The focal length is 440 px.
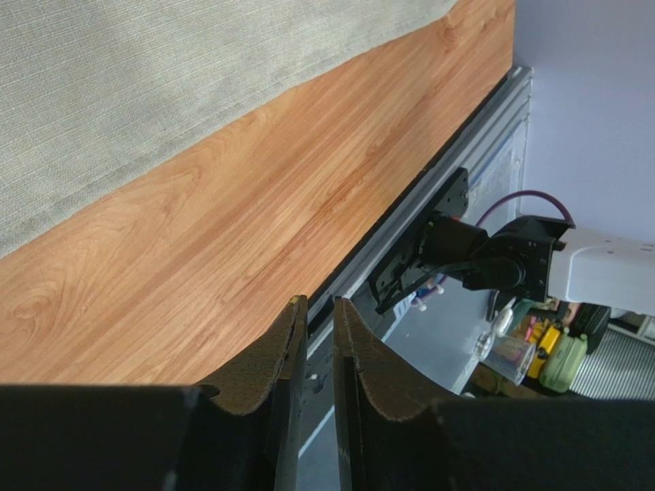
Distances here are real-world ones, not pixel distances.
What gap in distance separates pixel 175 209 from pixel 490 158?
0.474 metres

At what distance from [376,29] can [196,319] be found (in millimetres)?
252

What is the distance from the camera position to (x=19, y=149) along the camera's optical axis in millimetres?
184

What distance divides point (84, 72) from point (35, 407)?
0.203m

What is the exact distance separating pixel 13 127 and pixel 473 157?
498 millimetres

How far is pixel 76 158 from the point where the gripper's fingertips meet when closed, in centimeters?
13.9

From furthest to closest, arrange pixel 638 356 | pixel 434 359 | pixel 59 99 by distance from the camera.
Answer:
pixel 638 356
pixel 434 359
pixel 59 99

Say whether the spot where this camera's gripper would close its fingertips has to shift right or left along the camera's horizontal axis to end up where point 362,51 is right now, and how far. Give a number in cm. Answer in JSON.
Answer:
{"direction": "right", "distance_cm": 2.9}

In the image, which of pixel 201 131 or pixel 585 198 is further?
pixel 585 198

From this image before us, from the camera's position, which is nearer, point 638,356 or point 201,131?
point 201,131

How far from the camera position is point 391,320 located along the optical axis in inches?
20.71

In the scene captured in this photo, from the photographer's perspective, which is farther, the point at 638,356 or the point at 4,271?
the point at 638,356

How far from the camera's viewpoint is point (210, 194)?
268 mm

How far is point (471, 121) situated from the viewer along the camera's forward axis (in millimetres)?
533

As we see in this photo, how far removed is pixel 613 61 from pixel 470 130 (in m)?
0.211

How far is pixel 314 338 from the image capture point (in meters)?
0.413

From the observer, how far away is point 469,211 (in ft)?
1.970

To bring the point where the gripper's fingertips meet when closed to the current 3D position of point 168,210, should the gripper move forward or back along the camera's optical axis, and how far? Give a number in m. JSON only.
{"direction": "forward", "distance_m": 0.101}

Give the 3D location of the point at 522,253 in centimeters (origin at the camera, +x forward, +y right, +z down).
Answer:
(41.9, 18.4, 0.7)

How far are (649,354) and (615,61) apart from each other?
4.526m

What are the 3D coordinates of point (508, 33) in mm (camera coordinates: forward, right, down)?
(526, 215, -251)

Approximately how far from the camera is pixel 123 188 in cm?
22.4

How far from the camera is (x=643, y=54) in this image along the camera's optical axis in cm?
53.5

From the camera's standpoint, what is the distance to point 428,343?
662 mm

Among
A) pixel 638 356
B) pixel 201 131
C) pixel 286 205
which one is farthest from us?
pixel 638 356

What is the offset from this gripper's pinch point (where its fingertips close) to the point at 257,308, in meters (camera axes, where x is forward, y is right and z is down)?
(0.189, -0.051, 0.028)

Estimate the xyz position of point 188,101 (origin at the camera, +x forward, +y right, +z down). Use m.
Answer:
(0.237, -0.075, -0.077)
